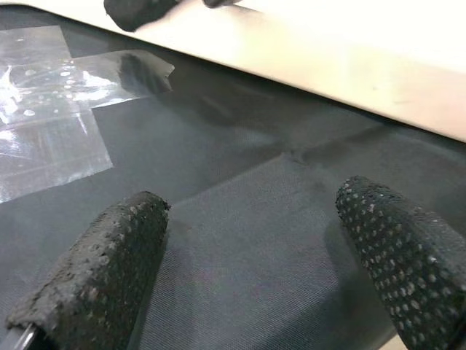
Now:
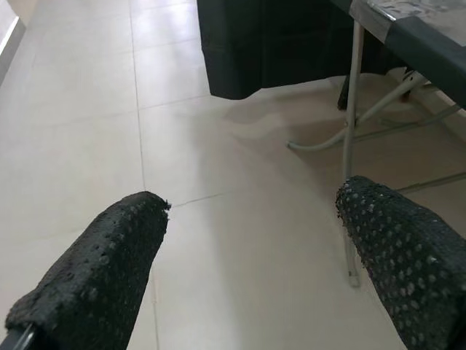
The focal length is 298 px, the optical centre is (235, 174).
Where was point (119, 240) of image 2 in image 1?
on the gripper
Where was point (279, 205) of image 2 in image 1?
hidden
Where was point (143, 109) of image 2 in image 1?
out of view
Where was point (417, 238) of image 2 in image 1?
on the gripper
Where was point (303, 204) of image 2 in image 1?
hidden
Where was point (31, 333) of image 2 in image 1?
on the gripper
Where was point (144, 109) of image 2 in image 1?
out of view
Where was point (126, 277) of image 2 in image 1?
on the gripper
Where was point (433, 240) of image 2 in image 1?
on the gripper
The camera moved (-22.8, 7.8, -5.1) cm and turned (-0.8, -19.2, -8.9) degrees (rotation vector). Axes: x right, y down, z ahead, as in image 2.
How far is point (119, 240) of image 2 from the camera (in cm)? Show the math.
Match in image 1: it moves with the camera, so can't triangulate
Estimated depth ≈ 7.0 cm
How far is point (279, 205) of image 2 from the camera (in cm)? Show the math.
Match in image 1: hidden, so can't triangulate
Estimated depth ≈ 95.5 cm
